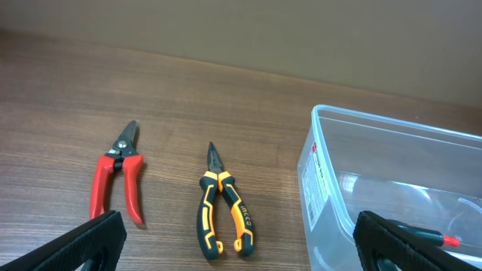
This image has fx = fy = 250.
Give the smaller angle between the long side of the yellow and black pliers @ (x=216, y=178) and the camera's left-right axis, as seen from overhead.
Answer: around 74°
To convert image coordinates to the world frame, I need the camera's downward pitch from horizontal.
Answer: around 38°
